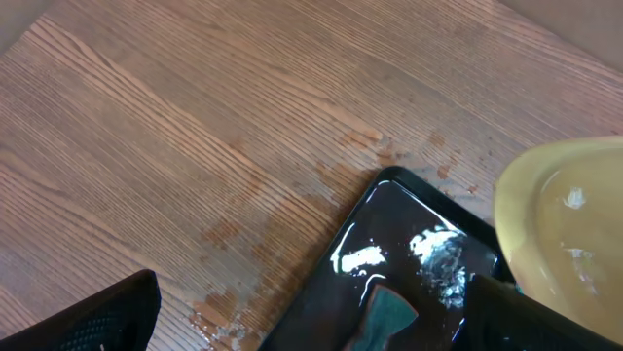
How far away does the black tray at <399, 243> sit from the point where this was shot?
about 0.369 metres
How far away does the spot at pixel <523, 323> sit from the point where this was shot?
about 0.070 metres
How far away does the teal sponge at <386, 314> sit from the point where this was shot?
about 0.354 metres
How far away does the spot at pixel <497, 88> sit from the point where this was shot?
about 0.410 metres
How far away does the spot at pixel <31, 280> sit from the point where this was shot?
about 0.360 metres
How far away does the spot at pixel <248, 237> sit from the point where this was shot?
about 0.372 metres
